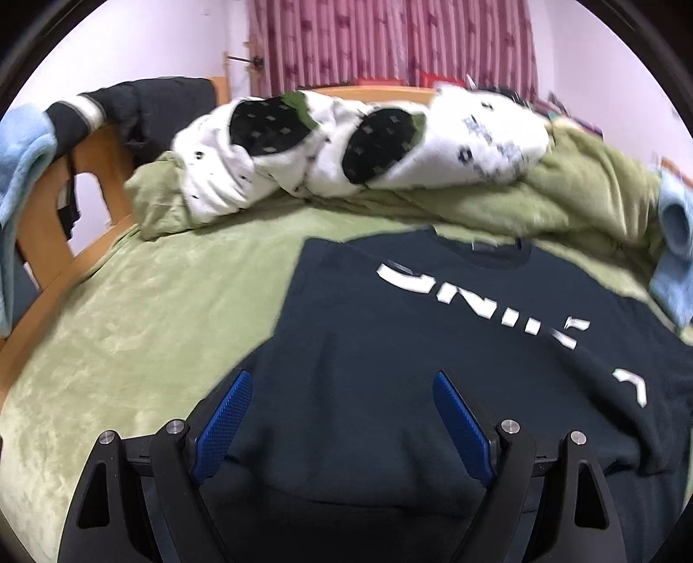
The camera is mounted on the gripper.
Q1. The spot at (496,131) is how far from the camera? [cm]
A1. roughly 30.4 cm

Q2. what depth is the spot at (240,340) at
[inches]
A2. roughly 9.7 in

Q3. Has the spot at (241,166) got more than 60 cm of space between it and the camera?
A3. no

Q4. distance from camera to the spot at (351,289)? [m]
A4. roughly 0.263 m

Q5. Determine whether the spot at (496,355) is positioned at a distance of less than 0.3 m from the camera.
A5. yes

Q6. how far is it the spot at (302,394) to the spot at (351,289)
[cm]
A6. roughly 11.8 cm

